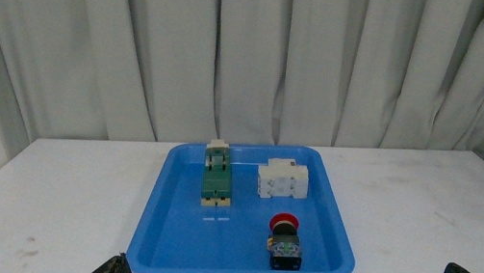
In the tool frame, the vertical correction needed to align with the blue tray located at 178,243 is 258 mm down.
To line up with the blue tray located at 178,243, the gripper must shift left.
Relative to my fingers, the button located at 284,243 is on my right.
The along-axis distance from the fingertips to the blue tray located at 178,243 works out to 319 mm.
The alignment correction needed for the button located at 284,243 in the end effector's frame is 39 mm right and 229 mm down.
